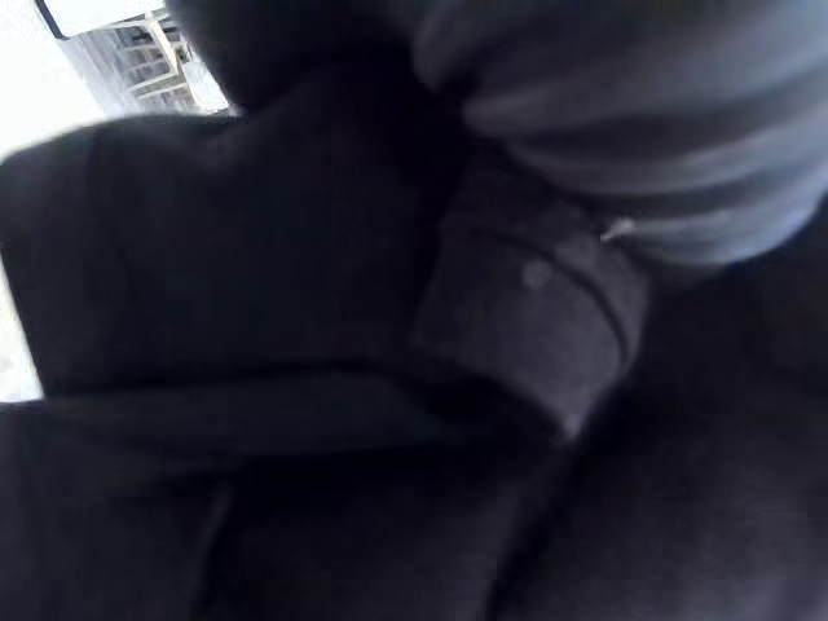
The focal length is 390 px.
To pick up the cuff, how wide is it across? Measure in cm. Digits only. 4.2
